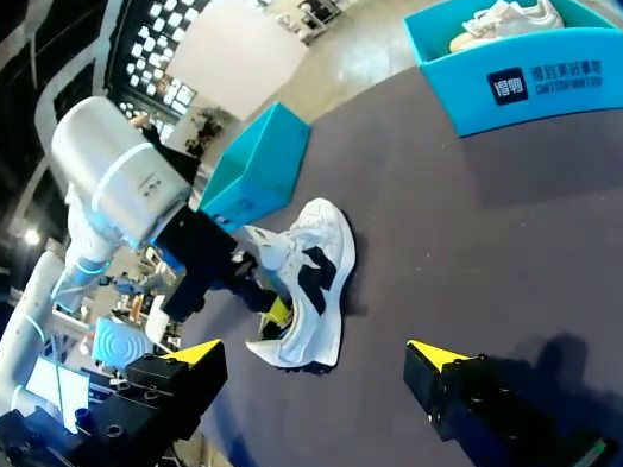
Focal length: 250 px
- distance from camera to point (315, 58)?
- 462.9 centimetres
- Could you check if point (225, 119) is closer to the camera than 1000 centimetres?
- Yep
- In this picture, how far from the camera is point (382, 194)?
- 40.5 centimetres
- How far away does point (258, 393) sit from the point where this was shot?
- 40.2 centimetres
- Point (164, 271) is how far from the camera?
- 378.7 centimetres
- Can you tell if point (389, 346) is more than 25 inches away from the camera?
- Nope
